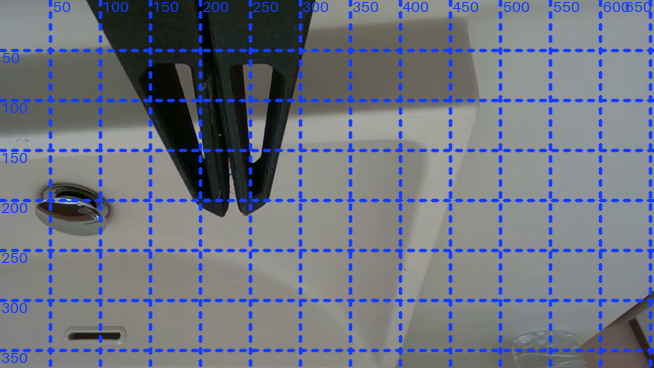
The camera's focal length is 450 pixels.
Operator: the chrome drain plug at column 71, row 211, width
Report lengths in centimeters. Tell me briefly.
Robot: Approximately 6.5 cm.
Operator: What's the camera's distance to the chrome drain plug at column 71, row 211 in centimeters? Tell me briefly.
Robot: It's about 41.6 cm away.
